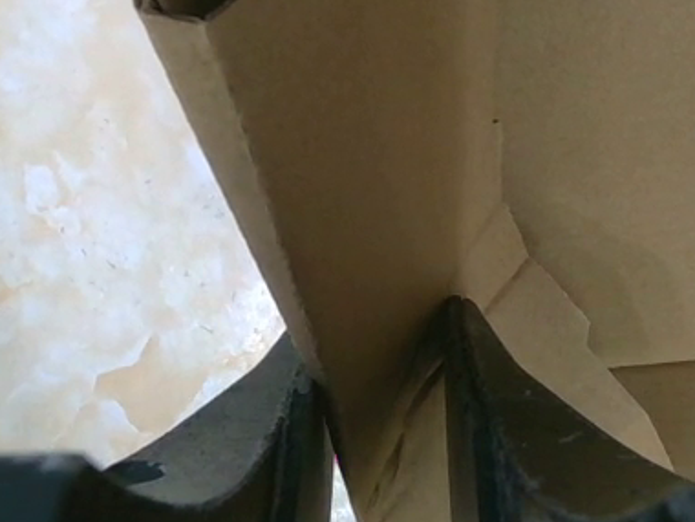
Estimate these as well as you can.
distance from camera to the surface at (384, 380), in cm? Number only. 12.7
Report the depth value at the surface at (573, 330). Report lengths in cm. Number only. 17.1
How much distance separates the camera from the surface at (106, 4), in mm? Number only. 264
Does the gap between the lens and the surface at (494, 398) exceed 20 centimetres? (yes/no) no
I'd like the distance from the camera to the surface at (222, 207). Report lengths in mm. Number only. 259
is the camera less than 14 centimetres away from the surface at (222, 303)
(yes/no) no
